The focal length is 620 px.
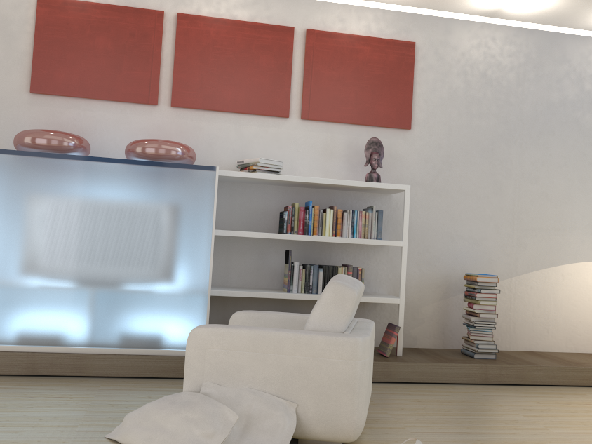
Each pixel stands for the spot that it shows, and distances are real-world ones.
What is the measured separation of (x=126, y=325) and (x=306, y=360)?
1.88 metres

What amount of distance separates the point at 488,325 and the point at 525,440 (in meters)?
1.79

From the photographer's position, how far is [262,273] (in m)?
5.32

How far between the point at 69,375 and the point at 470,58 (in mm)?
4324

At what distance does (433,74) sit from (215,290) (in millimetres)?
2776

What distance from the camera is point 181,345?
4.51 m

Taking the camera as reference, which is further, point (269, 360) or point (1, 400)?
point (1, 400)

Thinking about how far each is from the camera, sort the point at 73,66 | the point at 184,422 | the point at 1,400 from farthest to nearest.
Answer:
the point at 73,66
the point at 1,400
the point at 184,422

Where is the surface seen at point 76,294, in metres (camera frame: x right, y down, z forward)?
(-1.55, 0.51, 4.39)

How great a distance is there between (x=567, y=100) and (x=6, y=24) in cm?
501

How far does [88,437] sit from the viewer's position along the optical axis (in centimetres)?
309

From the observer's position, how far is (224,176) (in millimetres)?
4861

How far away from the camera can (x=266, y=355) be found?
10.1 ft

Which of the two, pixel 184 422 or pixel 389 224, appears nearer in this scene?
pixel 184 422

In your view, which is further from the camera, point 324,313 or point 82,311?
point 82,311

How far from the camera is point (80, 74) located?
5.05 metres

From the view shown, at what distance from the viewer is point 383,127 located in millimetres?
5554

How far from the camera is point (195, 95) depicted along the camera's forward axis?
5.22 meters

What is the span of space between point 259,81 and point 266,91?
0.32ft

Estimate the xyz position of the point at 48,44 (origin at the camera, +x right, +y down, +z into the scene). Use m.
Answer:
(-2.00, -1.43, 5.01)

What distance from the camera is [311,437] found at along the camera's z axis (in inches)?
121

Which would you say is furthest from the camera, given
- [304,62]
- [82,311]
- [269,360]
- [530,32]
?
[530,32]

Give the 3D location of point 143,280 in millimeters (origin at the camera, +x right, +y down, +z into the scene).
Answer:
(-1097, 418, 4478)
